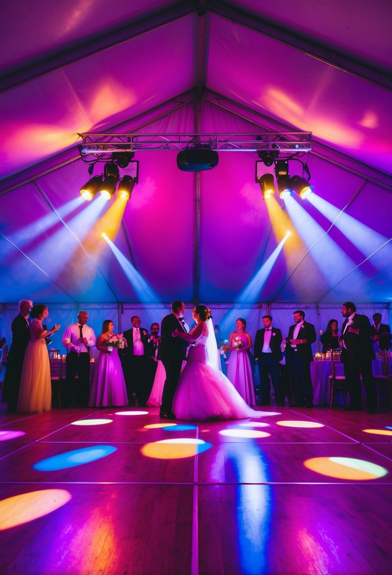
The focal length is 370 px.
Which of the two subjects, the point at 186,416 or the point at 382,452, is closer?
the point at 382,452

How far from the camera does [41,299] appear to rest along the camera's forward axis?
35.5 ft

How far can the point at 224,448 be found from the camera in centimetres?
290

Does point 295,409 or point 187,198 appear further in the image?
point 187,198

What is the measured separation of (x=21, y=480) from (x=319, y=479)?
1.72m

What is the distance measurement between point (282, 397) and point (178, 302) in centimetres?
293

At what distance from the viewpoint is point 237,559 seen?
4.26 ft

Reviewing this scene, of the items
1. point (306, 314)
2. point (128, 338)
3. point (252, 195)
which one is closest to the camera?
point (128, 338)

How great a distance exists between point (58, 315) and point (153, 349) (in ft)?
15.8

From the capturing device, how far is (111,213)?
856 centimetres

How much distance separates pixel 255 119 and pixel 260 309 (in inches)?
221

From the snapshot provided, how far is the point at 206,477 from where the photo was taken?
2193 millimetres

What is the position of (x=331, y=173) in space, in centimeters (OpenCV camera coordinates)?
(269, -225, 741)

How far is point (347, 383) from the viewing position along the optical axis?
595 cm

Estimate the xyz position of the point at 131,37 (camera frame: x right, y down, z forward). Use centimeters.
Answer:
(-85, -329, 491)

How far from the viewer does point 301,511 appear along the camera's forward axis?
1.70 meters

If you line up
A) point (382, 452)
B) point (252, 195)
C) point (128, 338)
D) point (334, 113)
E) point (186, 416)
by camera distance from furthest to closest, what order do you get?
point (252, 195)
point (128, 338)
point (334, 113)
point (186, 416)
point (382, 452)

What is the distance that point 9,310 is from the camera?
431 inches

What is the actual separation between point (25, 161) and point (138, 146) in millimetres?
1916

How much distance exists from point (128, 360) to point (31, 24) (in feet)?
17.4

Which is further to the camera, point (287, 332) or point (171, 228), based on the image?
point (287, 332)

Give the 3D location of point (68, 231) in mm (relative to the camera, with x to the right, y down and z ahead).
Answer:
(-2927, -1279, 8617)

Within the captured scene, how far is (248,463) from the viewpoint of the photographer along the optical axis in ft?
8.16
